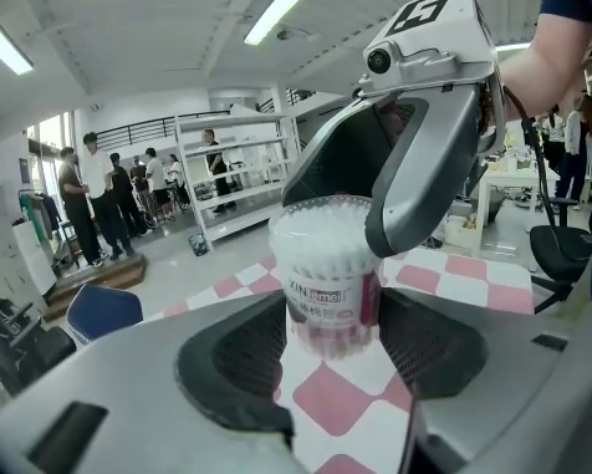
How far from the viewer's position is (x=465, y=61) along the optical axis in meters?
0.048

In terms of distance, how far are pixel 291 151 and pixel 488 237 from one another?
3.784m

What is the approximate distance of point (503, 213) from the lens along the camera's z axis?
1.616 meters

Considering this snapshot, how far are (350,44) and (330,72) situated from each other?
1.236m

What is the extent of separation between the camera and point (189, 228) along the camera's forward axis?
3883 millimetres

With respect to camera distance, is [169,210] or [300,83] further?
[169,210]

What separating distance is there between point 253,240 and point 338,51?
3.586m

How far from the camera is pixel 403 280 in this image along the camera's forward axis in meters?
0.339

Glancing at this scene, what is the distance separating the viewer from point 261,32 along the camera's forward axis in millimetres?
1370

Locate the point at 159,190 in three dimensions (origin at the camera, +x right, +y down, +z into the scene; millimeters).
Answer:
(-3089, -899, 3815)

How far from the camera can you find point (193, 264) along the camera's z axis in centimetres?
255.4

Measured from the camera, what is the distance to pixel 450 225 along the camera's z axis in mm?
1434

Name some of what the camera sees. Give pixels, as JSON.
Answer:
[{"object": "lid", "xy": [317, 229]}, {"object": "checked tabletop", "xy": [348, 416]}, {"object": "container", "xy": [331, 290]}]

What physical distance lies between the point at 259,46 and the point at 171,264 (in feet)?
11.729

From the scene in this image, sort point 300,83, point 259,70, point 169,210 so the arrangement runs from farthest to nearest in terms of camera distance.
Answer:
1. point 169,210
2. point 300,83
3. point 259,70

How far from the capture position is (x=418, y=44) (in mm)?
62

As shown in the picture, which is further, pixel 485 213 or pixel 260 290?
pixel 485 213

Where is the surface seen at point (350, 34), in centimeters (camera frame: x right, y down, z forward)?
(70.5, -318.8, 183.6)
